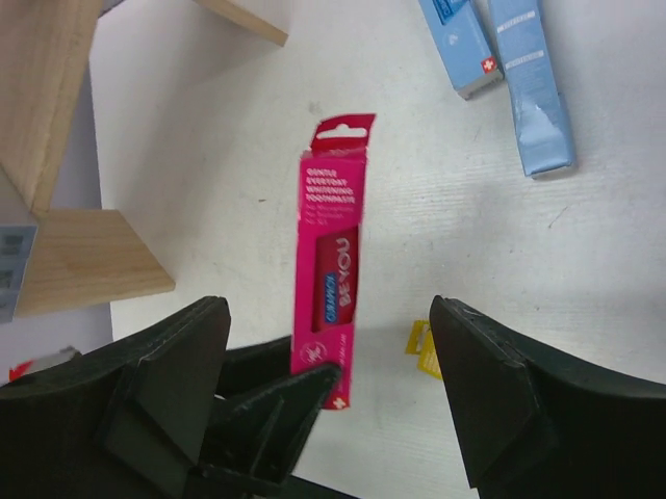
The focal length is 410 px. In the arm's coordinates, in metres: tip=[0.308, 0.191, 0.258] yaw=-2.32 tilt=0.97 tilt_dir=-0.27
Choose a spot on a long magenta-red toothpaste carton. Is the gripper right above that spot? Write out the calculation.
Long magenta-red toothpaste carton: pixel (331, 179)
Spot straight below the gripper: (488, 259)
Offset right in the image ≈ -0.037 m
Offset up in the image ≈ 0.052 m
Image right, in the arm's axes = (cos(yaw), sin(yaw)) = (cos(-2.32), sin(-2.32)) = (-0.681, -0.732)
Image up, in the arm's axes = (-sin(yaw), cos(yaw)) = (0.732, -0.681)
Move = offset right · image right + offset up · image up = -0.037 · (-0.681, -0.732) + 0.052 · (0.732, -0.681) = (0.063, -0.008) m
Goal = tip + move = (0.308, 0.191) + (0.063, -0.008) = (0.371, 0.183) m
Distance to move = √(0.063² + (-0.008)²) = 0.064 m
Lined up (within 0.02 m)? 0.064 ≥ 0.02, so no
